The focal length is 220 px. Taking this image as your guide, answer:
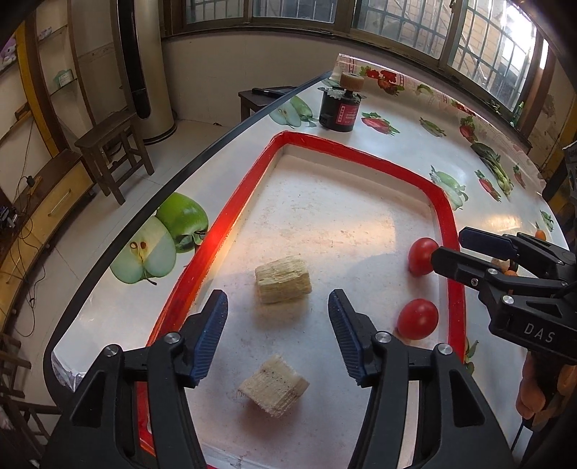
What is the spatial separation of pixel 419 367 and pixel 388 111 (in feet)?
1.649

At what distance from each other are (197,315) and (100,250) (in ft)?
4.272

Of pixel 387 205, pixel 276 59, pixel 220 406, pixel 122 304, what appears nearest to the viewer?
pixel 220 406

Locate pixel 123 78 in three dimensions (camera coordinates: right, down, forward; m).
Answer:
(-1.134, -1.167, 1.022)

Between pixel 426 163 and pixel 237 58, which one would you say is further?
pixel 237 58

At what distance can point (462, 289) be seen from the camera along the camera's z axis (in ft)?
0.442

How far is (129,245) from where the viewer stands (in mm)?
146

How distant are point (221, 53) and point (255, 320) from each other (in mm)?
1703

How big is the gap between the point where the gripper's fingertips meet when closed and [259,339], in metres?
0.035

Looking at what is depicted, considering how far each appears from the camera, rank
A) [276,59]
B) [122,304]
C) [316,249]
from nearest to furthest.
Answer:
1. [122,304]
2. [316,249]
3. [276,59]

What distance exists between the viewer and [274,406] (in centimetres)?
8.9

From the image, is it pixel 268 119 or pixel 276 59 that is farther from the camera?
pixel 276 59

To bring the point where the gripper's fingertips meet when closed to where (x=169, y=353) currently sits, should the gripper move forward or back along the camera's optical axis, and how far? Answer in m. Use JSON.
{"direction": "back", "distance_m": 0.065}

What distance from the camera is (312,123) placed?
304mm

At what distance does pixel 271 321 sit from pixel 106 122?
1.508m

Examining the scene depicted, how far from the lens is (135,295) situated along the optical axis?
13.6cm

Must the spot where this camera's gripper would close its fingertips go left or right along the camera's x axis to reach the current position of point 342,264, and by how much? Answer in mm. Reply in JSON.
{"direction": "right", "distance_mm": 52}

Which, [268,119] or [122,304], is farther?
[268,119]

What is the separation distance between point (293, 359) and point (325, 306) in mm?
44

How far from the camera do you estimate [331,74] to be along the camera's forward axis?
476mm

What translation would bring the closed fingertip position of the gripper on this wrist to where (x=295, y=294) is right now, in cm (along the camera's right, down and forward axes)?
(1.2, 0.2, 0.9)

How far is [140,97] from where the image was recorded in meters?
1.183

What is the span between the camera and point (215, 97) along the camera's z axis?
4.793 feet

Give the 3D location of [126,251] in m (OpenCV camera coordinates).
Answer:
(-0.117, 0.011, 0.144)

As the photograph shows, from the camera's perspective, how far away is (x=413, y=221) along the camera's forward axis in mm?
206

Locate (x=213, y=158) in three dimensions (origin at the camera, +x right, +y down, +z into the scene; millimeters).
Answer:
(-62, -76, 203)

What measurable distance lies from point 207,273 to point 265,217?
70 mm
